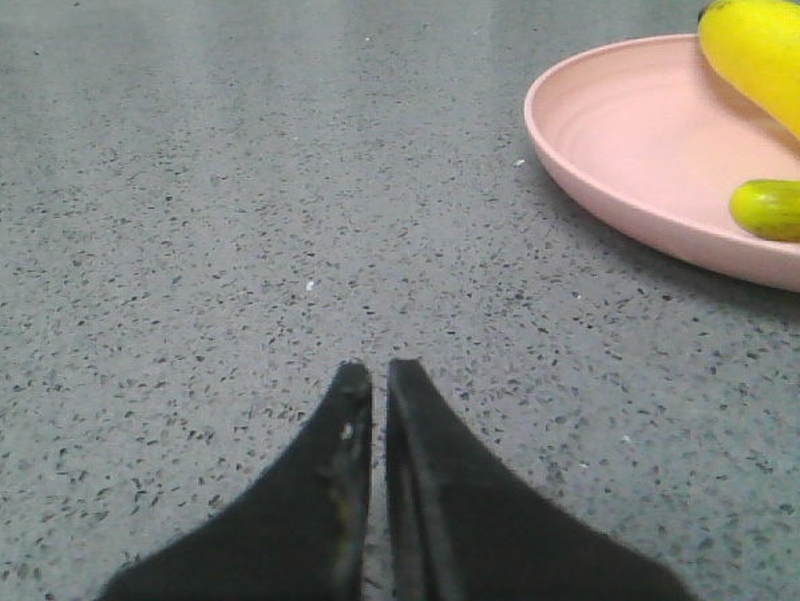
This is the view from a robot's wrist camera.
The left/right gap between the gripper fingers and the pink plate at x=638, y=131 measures 11.9 centimetres to the right.
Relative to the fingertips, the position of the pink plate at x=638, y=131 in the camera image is higher.
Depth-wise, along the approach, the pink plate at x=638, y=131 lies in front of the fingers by 19.5 centimetres.
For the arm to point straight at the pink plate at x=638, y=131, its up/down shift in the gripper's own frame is 1.9 centimetres up.
